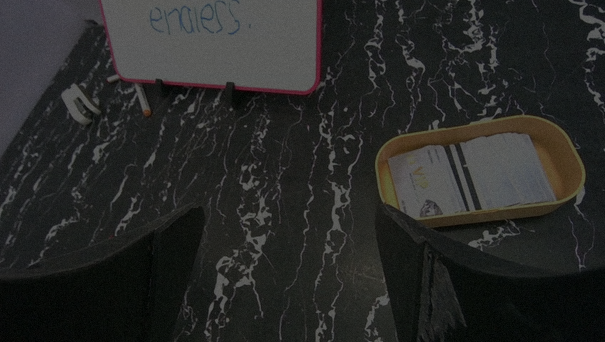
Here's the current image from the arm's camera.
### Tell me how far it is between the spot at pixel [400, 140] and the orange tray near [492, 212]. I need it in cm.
About 11.9 centimeters.

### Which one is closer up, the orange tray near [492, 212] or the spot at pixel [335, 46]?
Closer: the orange tray near [492, 212]

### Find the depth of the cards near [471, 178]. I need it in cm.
Close to 33.6 centimeters.

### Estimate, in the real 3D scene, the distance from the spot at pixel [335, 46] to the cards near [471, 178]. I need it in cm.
I get 30.2 centimeters.

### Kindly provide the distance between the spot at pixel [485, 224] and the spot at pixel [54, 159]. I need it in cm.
I'd say 70.8 centimeters.

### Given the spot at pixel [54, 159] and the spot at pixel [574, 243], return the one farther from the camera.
Looks like the spot at pixel [54, 159].

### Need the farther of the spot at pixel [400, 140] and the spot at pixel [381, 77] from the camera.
It's the spot at pixel [381, 77].

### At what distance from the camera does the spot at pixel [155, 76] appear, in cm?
The spot at pixel [155, 76] sits about 54.5 centimeters away.

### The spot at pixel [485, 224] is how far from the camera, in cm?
About 32.7 centimeters from the camera.

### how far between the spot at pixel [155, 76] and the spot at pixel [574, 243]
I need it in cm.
I get 62.8 centimeters.

